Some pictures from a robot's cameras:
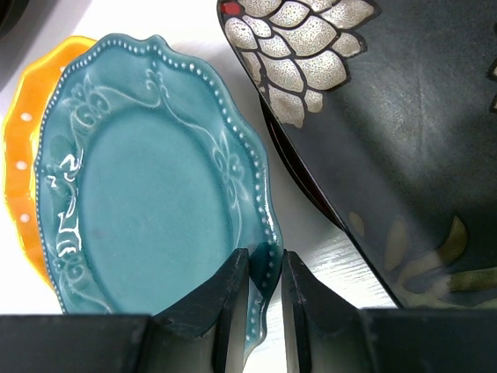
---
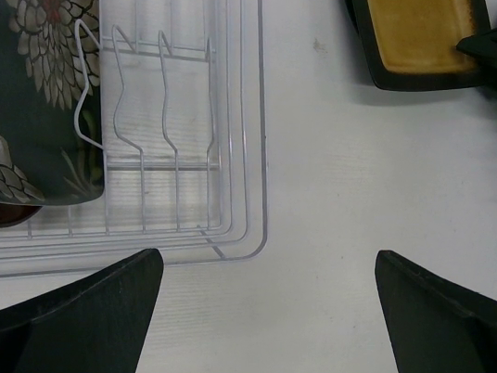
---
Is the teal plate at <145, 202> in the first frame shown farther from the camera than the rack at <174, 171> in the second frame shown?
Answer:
Nope.
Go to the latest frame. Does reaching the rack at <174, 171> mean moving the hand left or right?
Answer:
Left.
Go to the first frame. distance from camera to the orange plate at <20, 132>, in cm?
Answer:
Around 25.5 cm.
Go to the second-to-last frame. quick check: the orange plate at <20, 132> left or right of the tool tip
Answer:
Left.
